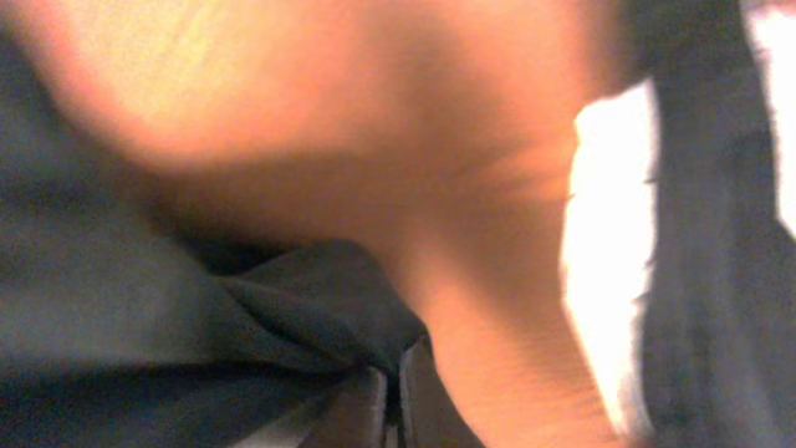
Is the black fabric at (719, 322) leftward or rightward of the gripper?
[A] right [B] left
A
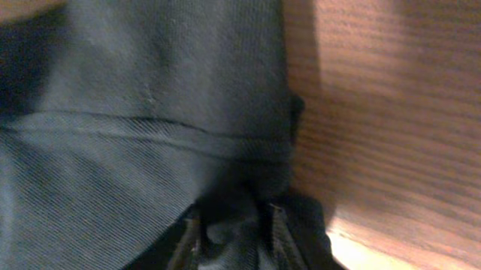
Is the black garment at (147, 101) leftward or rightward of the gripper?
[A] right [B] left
B
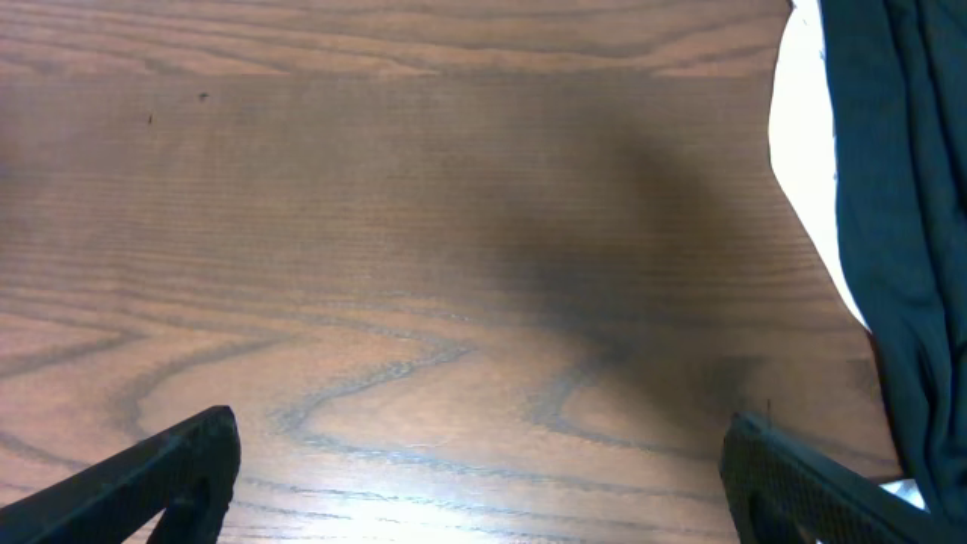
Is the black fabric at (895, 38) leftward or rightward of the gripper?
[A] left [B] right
B
